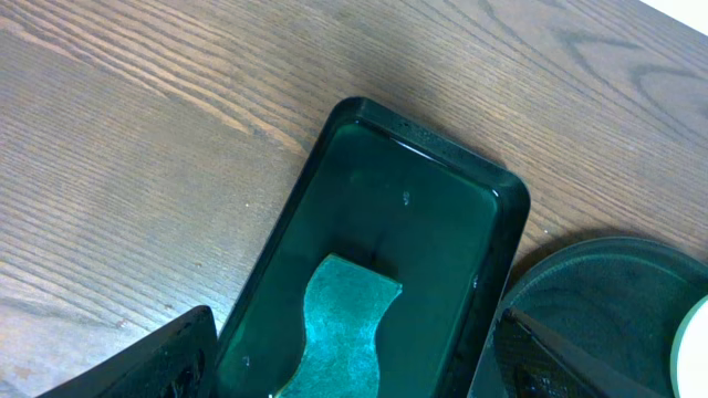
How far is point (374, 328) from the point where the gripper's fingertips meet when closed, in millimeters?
198

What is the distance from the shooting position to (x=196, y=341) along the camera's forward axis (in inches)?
3.33

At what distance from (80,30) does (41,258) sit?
0.20 metres

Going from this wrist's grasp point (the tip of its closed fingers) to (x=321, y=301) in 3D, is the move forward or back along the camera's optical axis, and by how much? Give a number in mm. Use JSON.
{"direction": "forward", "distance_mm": 182}

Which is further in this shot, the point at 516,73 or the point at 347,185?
the point at 516,73

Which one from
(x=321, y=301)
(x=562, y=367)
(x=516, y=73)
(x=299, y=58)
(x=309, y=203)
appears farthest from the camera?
(x=516, y=73)

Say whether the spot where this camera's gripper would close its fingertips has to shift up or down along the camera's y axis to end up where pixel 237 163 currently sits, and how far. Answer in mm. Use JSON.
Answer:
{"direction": "up", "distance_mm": 65}

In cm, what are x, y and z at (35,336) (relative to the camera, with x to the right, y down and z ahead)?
(-23.5, 10.1, 26.1)

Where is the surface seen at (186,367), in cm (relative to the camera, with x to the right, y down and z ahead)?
(-3.8, 3.8, 8.0)

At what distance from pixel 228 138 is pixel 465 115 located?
0.23 meters

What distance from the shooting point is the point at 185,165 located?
11.93 inches

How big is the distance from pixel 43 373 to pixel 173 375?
277 millimetres

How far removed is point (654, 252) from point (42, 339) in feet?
1.78

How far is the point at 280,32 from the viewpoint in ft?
1.12

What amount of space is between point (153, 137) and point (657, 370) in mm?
511

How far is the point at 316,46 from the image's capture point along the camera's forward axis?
345 mm

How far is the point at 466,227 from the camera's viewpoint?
33.5cm

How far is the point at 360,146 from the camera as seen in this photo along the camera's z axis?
0.33 meters

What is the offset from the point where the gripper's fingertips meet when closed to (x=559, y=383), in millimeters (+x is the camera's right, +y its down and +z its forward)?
(40, 1, -27)

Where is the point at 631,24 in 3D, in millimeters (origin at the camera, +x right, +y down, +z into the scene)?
(327, -208, 423)

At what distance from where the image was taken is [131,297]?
27.7 centimetres

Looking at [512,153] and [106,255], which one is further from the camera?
[512,153]

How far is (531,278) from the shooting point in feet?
1.08

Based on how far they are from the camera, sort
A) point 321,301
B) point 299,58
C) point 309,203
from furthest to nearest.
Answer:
point 299,58
point 309,203
point 321,301

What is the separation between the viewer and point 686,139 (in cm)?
40.6

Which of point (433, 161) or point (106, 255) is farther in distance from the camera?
point (433, 161)

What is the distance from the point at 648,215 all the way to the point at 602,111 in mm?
122
